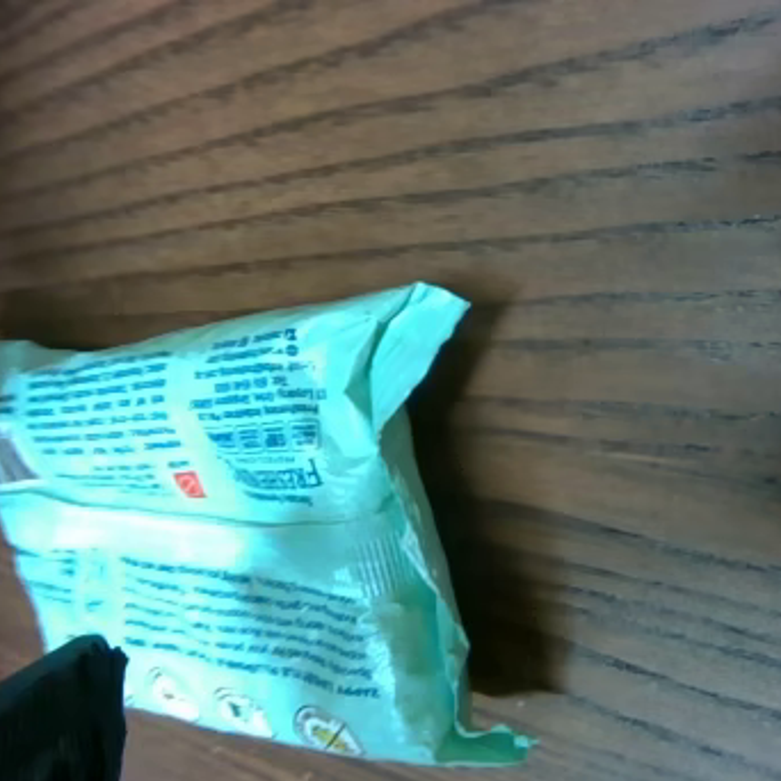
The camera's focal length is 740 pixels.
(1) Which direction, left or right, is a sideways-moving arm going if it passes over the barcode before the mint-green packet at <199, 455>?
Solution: right
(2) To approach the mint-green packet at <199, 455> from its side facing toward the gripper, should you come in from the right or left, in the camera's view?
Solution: right
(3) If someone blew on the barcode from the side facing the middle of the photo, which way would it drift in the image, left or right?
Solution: left
